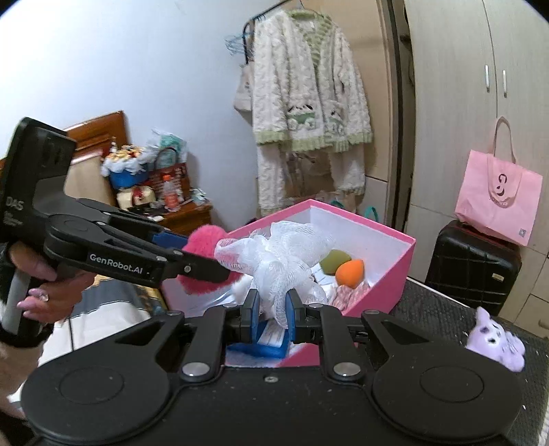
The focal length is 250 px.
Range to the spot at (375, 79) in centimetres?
It's about 96.7 cm away.
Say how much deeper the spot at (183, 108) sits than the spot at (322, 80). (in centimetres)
Close to 33.3 cm.
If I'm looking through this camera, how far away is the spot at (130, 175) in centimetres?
104.8 cm, roughly.
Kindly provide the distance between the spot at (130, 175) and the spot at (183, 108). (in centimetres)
roughly 50.8 cm
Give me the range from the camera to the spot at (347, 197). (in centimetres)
That's 122.1 cm.
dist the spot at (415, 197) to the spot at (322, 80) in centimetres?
It's about 64.2 cm.
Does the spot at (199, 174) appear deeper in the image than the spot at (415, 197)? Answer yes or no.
yes
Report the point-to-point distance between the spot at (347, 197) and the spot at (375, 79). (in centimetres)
Estimated: 61.3 cm.
